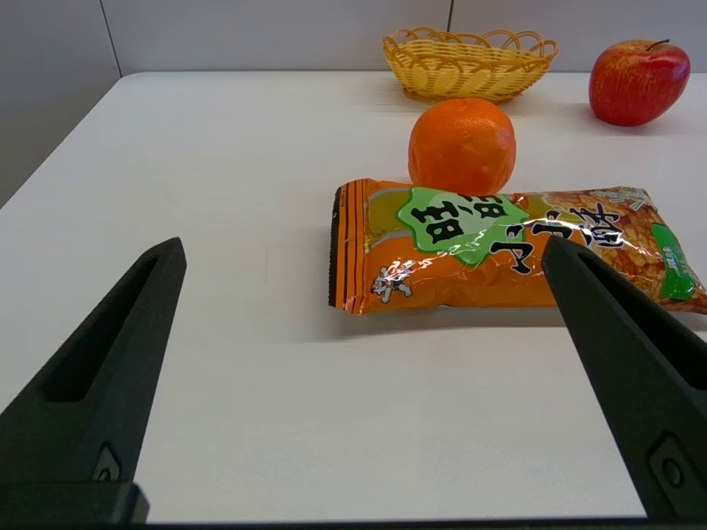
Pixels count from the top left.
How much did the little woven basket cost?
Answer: The photo doesn't show a price for the basket, so I can't tell.
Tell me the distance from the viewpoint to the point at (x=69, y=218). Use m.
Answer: ~0.343 m
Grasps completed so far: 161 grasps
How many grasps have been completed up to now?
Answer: So far, 161 grasps have been completed.
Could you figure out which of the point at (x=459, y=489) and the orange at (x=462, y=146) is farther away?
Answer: the orange at (x=462, y=146)
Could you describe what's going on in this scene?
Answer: A white tabletop holds a shiny snack packet, an orange fruit, a red apple and a small yellow woven basket. Two black gripper fingers reach in from the left and right edges. Plain pale grey panels stand behind the table.
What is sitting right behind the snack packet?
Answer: An orange fruit
